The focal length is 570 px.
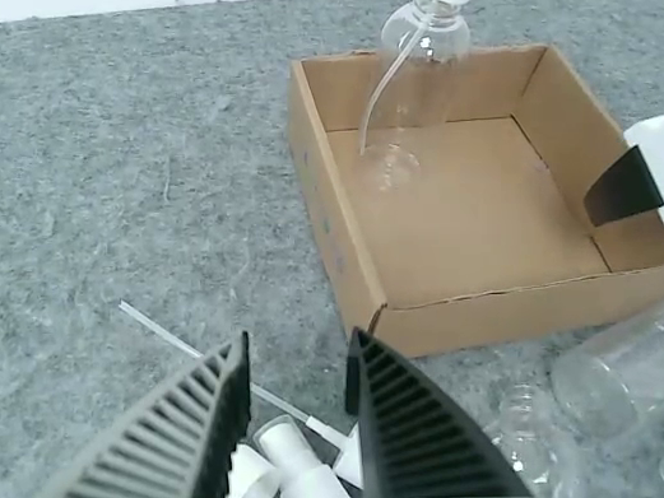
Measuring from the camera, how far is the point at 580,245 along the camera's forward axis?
0.384 m

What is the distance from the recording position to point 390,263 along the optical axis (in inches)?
14.30

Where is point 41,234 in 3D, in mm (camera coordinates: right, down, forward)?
(-167, -8, 328)

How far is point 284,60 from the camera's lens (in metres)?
0.447

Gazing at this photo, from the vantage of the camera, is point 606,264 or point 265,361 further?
point 606,264

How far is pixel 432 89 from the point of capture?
34.8cm

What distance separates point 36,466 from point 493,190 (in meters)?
0.322

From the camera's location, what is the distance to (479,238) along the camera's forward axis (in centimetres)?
38.0

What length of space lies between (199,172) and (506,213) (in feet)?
0.675

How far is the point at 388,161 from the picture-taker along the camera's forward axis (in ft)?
1.355

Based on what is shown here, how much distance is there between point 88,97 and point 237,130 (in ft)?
0.346

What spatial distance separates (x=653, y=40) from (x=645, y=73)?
5.3cm

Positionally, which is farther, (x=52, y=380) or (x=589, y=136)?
(x=589, y=136)

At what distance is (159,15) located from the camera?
465 mm

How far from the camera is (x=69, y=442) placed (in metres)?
0.268

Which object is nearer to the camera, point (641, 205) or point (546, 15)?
point (641, 205)

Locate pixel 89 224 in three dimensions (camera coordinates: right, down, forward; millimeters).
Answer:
(-141, -14, 334)
